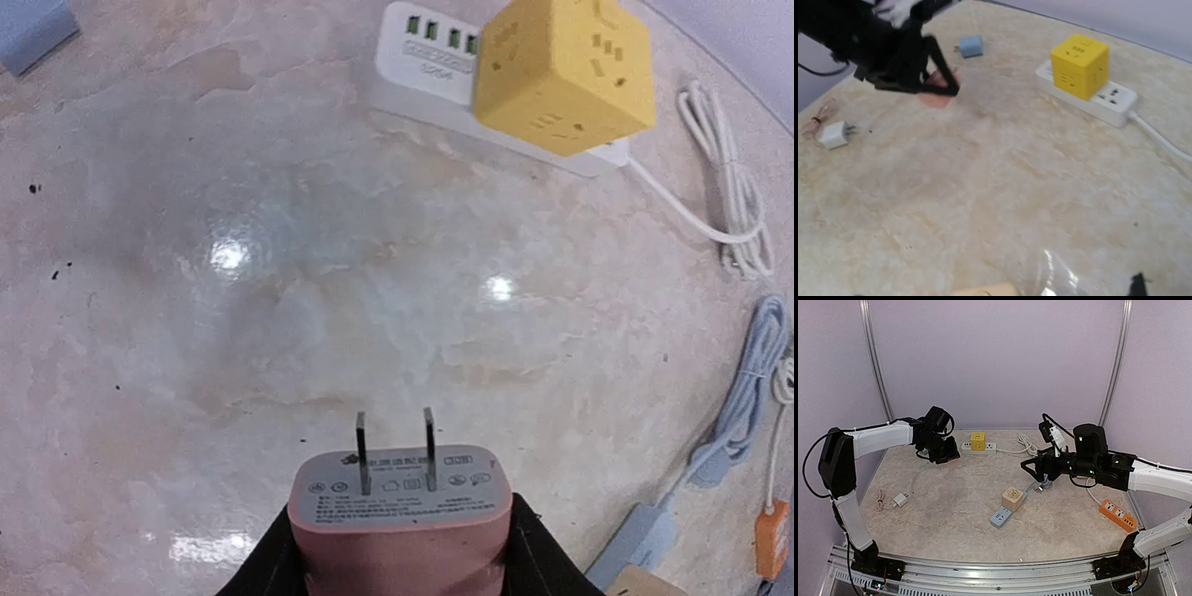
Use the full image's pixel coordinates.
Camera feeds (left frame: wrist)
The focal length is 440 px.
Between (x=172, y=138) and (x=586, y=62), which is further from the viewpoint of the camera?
(x=172, y=138)

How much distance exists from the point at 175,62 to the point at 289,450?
0.635ft

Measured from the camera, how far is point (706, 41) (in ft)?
1.114

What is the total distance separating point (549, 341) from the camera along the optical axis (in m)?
0.242

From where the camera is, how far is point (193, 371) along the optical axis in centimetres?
17.8

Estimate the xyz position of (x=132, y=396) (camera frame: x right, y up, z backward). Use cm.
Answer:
(-11.8, -4.4, -16.7)

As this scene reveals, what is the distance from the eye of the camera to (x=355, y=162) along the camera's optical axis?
203mm

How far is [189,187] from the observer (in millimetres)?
176

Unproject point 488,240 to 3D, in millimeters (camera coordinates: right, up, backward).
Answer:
(48, 31, -228)

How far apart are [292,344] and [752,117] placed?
539 millimetres

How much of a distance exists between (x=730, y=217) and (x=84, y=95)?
1.433ft

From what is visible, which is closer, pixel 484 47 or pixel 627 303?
pixel 484 47

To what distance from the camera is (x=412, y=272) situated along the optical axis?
0.213m

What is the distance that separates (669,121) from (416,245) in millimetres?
254

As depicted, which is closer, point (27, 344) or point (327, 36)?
point (27, 344)

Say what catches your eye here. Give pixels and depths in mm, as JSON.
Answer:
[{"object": "pink plug", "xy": [399, 512], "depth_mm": 73}, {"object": "white strip", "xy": [429, 56], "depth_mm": 182}, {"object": "table", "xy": [224, 323], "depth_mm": 183}, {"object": "yellow cube", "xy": [565, 68], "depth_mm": 136}]

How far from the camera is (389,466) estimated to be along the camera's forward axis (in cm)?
8.3

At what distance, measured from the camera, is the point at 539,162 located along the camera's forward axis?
240 mm
